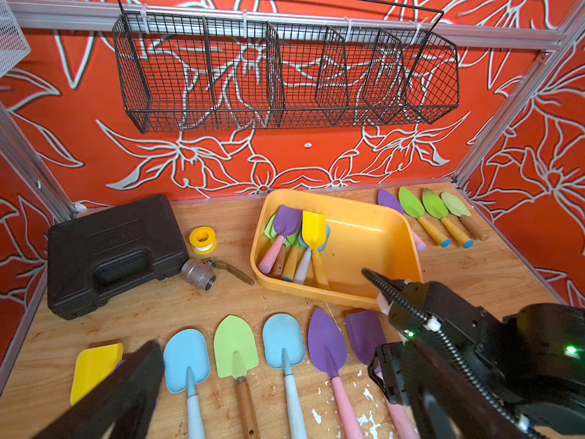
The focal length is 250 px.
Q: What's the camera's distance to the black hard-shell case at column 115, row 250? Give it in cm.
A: 46.5 centimeters
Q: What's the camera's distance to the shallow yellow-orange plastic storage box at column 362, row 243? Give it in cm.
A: 64.3 centimeters
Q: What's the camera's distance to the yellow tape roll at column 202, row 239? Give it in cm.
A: 58.1 centimeters
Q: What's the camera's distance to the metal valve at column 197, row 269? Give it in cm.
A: 49.0 centimeters
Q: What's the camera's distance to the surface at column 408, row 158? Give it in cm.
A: 80.0 centimeters
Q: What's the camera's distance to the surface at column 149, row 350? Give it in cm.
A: 8.8 centimeters
